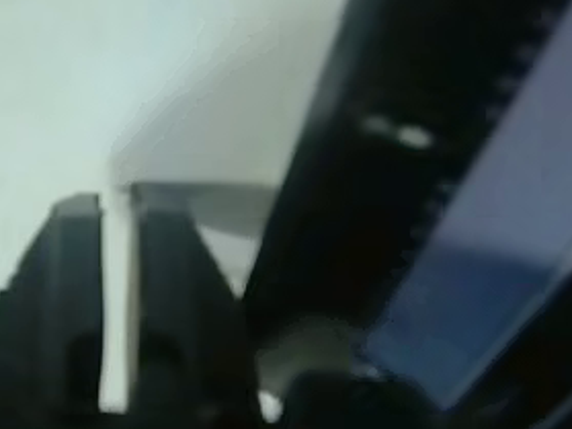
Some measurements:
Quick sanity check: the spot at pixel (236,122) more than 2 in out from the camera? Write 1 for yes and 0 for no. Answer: 1
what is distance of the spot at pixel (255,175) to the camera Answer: 4.3 in
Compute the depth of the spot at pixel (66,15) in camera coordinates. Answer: 4.0 in
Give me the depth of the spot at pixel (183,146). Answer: 4.3 in
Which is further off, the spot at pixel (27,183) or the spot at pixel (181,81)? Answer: the spot at pixel (27,183)
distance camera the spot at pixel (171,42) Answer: 3.9 in
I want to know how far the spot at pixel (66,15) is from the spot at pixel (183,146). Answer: 1.2 in
